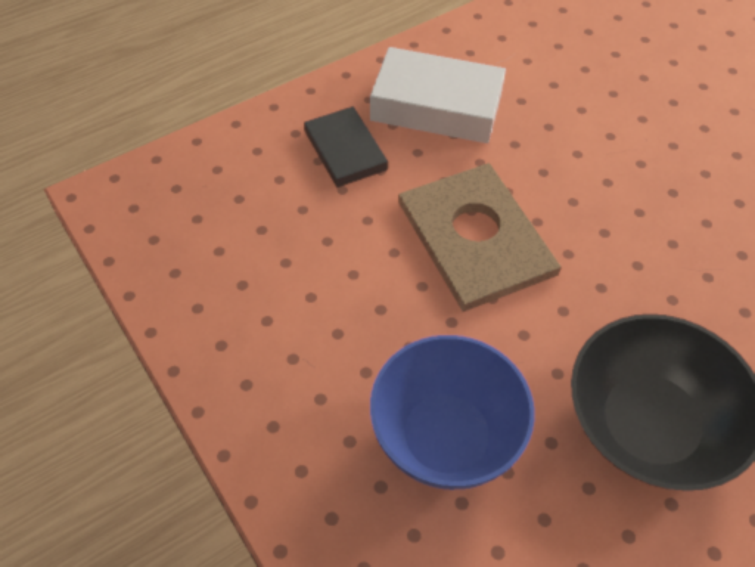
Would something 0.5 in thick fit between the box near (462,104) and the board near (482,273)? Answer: Yes
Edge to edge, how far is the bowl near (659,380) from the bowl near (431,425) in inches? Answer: About 1.0 in
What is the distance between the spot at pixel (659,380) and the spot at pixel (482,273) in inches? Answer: About 4.9 in
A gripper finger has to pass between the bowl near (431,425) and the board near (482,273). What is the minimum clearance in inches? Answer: About 1.9 in
